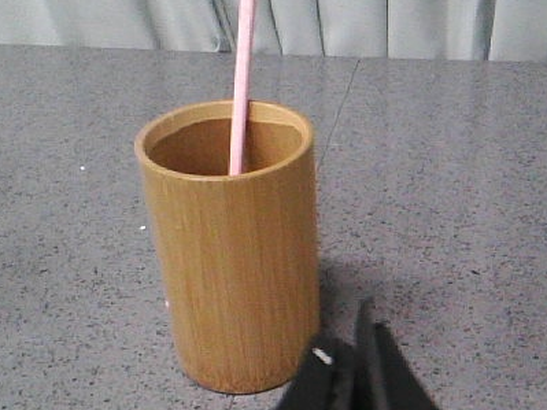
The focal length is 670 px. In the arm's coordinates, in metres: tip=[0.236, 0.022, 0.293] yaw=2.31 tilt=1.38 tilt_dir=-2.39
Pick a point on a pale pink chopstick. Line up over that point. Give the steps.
Pale pink chopstick: pixel (244, 41)
Spot straight below the gripper: below the image
Error right in the image ≈ -0.050 m
Error up in the image ≈ 0.233 m
Image right, in the arm's axes = (cos(yaw), sin(yaw)) = (cos(2.31), sin(2.31)) = (-0.674, 0.739)
Image up, in the arm's axes = (-sin(yaw), cos(yaw)) = (-0.739, -0.674)
Move = error right × image right + error up × image up = -0.050 × (-0.674, 0.739) + 0.233 × (-0.739, -0.674) = (-0.138, -0.194) m
Goal = tip + move = (0.236, 0.022) + (-0.138, -0.194) = (0.098, -0.172) m
Length of the move = √((-0.138)² + (-0.194)²) = 0.238 m
Lined up before moving (within 0.02 m)? 0.238 ≥ 0.02, so no
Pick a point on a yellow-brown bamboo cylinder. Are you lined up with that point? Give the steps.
Yellow-brown bamboo cylinder: pixel (229, 247)
Spot straight below the gripper: below the image
Error right in the image ≈ -0.058 m
Error up in the image ≈ 0.158 m
Image right, in the arm's axes = (cos(yaw), sin(yaw)) = (cos(2.31), sin(2.31)) = (-0.674, 0.739)
Image up, in the arm's axes = (-sin(yaw), cos(yaw)) = (-0.739, -0.674)
Move = error right × image right + error up × image up = -0.058 × (-0.674, 0.739) + 0.158 × (-0.739, -0.674) = (-0.078, -0.149) m
Goal = tip + move = (0.236, 0.022) + (-0.078, -0.149) = (0.158, -0.127) m
Length of the move = √((-0.078)² + (-0.149)²) = 0.168 m
Lined up (within 0.02 m)? 0.168 ≥ 0.02, so no
